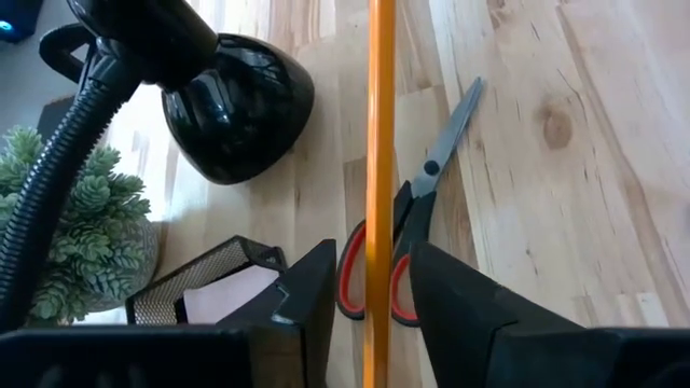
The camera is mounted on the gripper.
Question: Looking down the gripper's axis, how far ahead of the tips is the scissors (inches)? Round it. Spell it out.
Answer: six inches

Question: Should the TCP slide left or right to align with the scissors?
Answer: right

